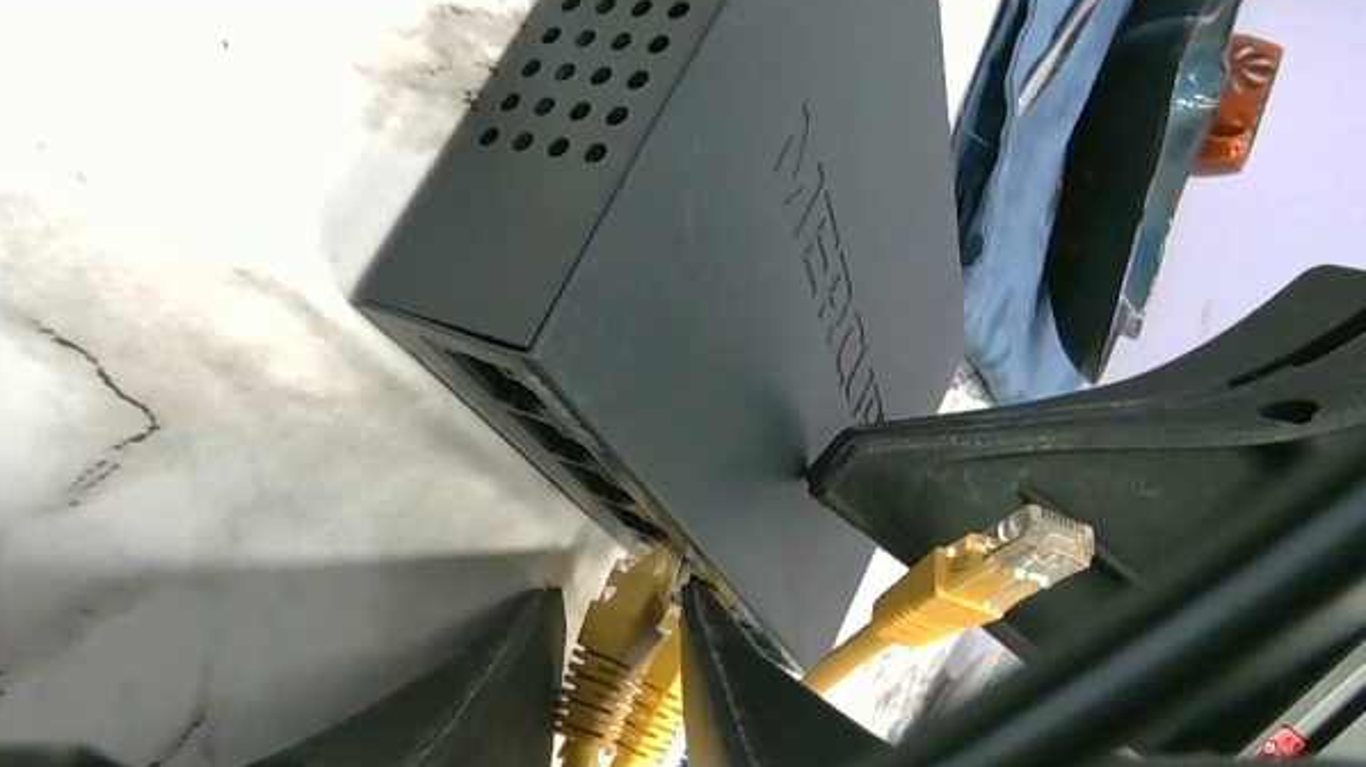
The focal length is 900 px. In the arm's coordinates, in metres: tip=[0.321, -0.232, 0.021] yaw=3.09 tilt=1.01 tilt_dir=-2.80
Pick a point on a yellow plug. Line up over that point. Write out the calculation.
Yellow plug: pixel (967, 583)
Going straight down, the gripper lands at: (567, 590)
Error right in the picture ~ 0.020 m
Error up in the picture ~ 0.013 m
Picture right, in the arm's axes = (cos(yaw), sin(yaw)) = (cos(3.09), sin(3.09)) = (-0.999, 0.052)
Picture up, in the arm's axes = (-sin(yaw), cos(yaw)) = (-0.052, -0.999)
Move = error right * picture right + error up * picture up = 0.020 * (-0.999, 0.052) + 0.013 * (-0.052, -0.999) = (-0.021, -0.012) m
Goal = tip + move = (0.321, -0.232) + (-0.021, -0.012) = (0.300, -0.244) m
Distance to move = sqrt((-0.021)**2 + (-0.012)**2) = 0.024 m
Lined up before moving (within 0.02 m)? 0.024 >= 0.02, so no
